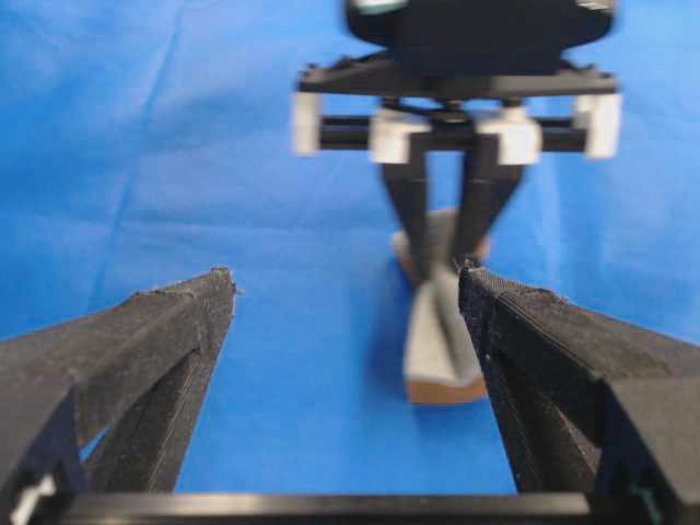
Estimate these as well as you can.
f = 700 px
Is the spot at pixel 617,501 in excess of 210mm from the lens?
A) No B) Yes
A
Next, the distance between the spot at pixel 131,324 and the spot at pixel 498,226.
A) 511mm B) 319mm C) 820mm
B
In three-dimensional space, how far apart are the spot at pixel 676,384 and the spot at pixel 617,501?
17mm
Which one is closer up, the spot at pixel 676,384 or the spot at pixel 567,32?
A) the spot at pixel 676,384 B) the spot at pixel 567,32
A
